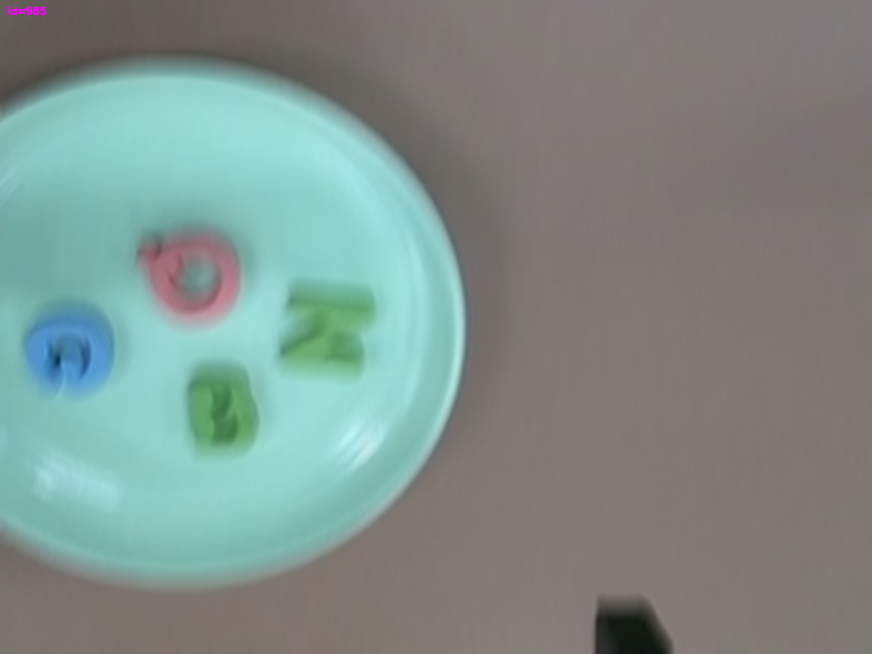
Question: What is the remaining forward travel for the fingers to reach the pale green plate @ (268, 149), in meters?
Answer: 0.203 meters

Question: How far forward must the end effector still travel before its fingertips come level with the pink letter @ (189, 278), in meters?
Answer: 0.214 meters

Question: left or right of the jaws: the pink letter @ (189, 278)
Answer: left

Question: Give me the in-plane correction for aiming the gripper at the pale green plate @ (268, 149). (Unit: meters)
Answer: left by 0.017 meters, then up by 0.071 meters

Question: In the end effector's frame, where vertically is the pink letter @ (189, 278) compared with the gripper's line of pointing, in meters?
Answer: up by 0.025 meters

